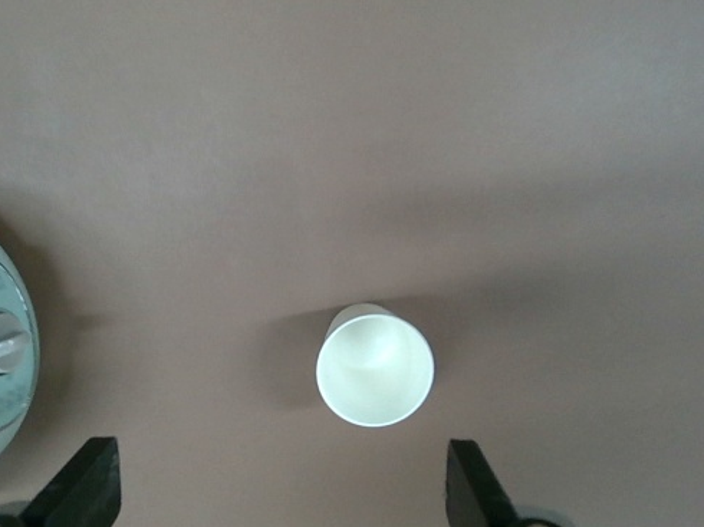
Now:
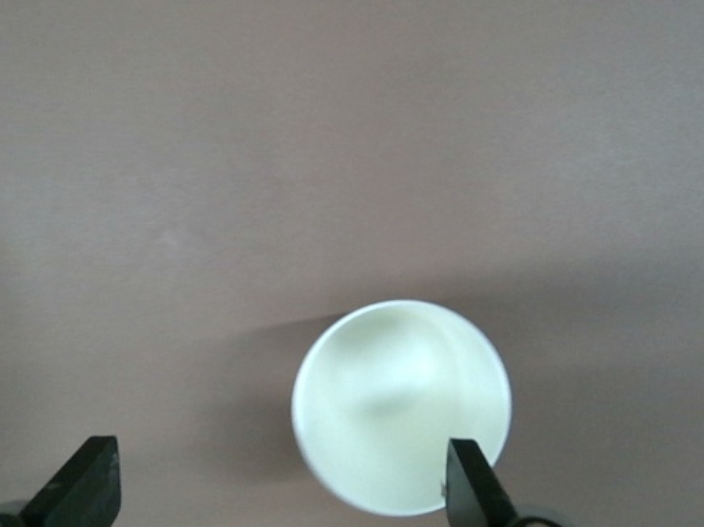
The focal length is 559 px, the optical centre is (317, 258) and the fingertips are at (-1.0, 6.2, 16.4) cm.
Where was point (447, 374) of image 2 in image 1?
[405, 357]
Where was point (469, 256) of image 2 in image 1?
[427, 270]
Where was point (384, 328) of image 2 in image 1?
[369, 326]
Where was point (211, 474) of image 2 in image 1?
[261, 405]
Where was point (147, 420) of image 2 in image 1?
[220, 374]
